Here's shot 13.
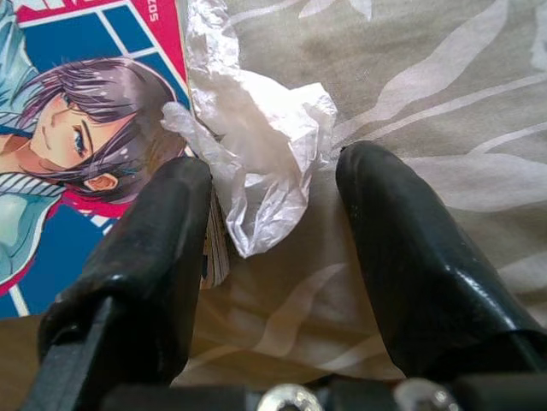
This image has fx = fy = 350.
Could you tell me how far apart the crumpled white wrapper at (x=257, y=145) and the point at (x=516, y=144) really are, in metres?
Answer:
Straight line: 0.074 meters.
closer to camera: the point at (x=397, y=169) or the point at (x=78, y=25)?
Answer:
Looks like the point at (x=397, y=169).
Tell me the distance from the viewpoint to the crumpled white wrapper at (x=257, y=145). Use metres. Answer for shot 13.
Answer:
0.095 meters from the camera.
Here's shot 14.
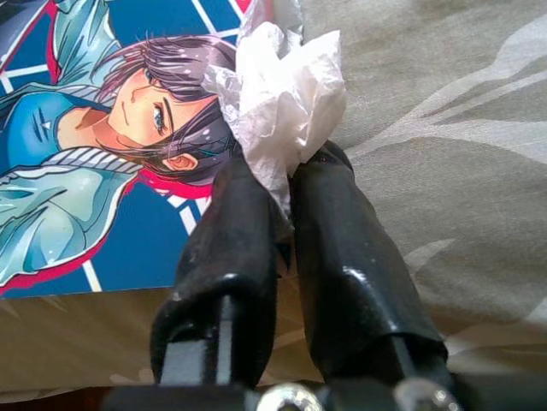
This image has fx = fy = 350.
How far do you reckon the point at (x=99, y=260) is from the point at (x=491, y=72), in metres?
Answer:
Straight line: 0.124 meters.
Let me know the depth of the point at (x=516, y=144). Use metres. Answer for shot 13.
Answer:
Depth: 0.096 meters.
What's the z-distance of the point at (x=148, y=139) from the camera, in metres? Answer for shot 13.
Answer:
0.102 meters or so.
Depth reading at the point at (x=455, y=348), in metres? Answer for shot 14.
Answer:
I'd say 0.109 meters.
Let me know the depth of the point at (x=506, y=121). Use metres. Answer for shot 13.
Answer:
Around 0.098 meters.
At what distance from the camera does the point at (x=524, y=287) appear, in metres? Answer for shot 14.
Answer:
The point at (x=524, y=287) sits about 0.095 meters away.
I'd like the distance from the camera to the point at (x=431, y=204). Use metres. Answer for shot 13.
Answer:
About 0.068 meters from the camera.
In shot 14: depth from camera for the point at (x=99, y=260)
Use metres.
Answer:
Maybe 0.098 meters.
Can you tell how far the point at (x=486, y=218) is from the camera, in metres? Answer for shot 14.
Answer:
It's roughly 0.093 meters from the lens.
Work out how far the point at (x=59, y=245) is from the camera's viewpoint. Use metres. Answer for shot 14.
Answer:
Maybe 0.100 meters.
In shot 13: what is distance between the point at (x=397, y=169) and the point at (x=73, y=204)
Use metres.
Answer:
Just about 0.089 meters.
